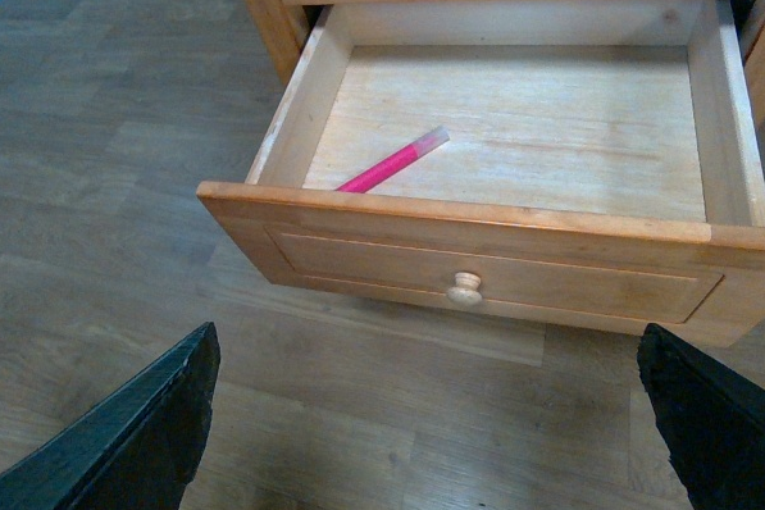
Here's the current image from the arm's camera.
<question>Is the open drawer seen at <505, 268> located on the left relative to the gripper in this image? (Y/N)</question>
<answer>N</answer>
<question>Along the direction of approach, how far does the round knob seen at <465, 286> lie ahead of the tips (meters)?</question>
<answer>Estimated 0.210 meters.</answer>
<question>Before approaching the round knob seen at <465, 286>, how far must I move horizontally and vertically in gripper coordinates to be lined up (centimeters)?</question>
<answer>Aligning the claw with the round knob seen at <465, 286> in the gripper's frame takes 5.3 centimeters to the right and 14.7 centimeters down.</answer>
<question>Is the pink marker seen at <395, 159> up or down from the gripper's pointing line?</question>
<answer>The gripper should go down.</answer>
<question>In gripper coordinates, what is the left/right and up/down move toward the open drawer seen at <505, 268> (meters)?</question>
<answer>Shift 0.075 meters to the right and 0.123 meters down.</answer>
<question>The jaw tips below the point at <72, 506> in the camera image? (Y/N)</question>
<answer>N.</answer>
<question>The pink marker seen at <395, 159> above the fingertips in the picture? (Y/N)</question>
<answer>Y.</answer>
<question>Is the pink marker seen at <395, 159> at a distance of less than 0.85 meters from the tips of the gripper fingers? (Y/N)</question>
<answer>Y</answer>
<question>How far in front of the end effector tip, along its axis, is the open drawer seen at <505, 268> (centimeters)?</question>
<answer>Roughly 19.7 centimeters.</answer>
